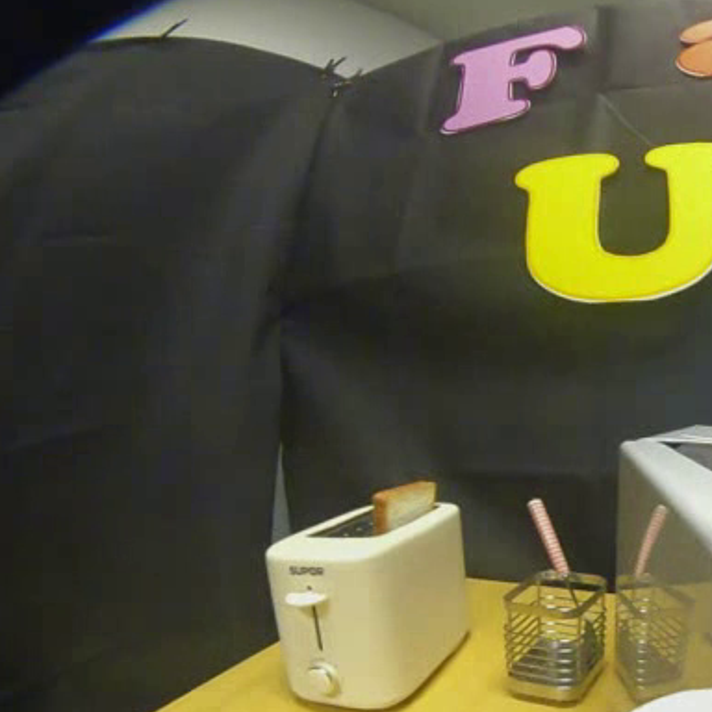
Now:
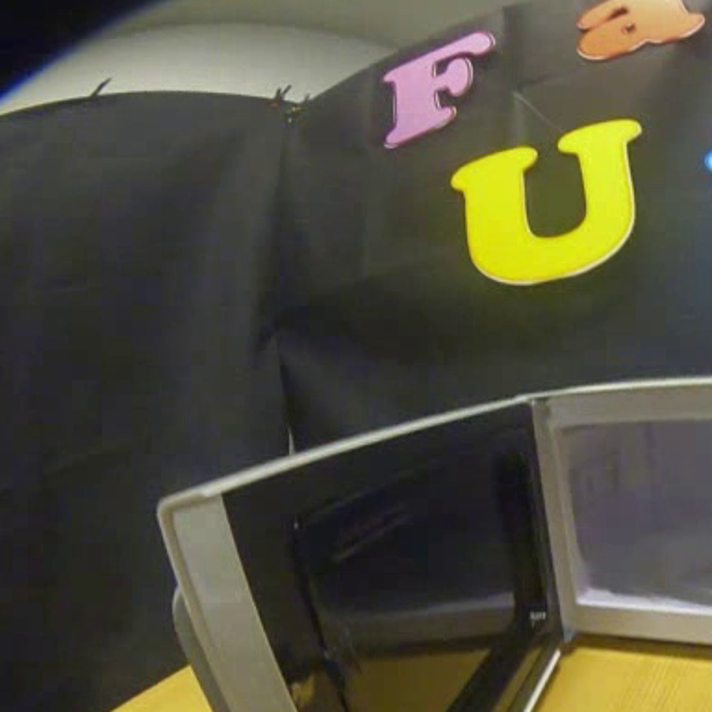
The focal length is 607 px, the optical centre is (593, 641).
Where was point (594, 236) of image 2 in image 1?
[673, 261]
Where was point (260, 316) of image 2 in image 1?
[271, 296]
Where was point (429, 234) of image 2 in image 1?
[479, 232]
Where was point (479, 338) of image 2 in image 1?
[517, 353]
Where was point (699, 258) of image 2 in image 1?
out of view
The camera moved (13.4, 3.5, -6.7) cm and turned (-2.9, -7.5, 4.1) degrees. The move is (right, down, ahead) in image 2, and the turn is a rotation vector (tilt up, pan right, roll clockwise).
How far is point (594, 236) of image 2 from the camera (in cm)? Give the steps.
In image 1: (673, 261)
Lens distortion: too large to triangulate
Estimated depth ≈ 64.3 cm
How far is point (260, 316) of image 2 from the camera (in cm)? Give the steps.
In image 1: (271, 296)
Lens distortion: too large to triangulate
Estimated depth ≈ 81.9 cm
